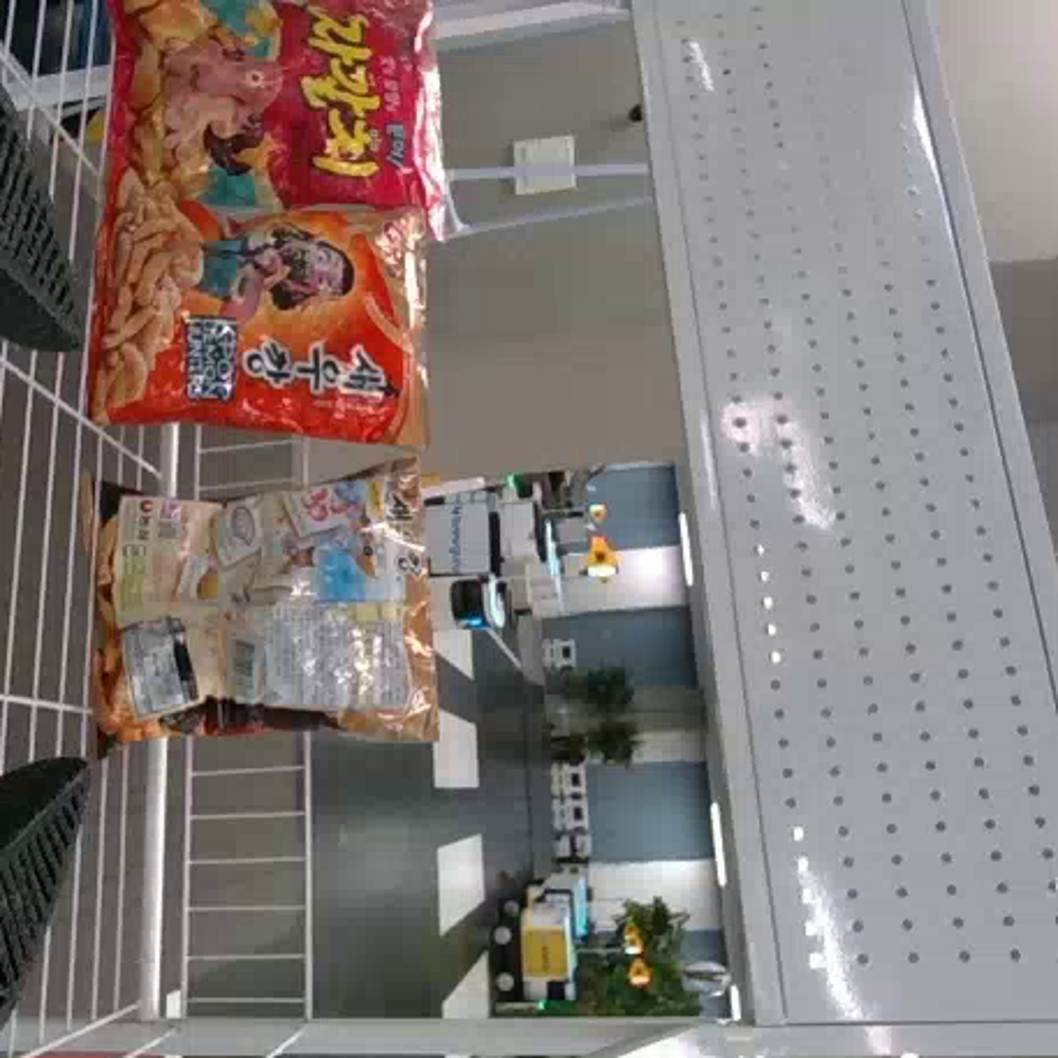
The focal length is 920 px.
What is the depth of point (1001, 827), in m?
0.480
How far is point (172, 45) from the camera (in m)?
0.580
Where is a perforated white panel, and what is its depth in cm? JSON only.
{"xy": [892, 579], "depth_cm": 51.9}
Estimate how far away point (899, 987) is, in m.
0.467
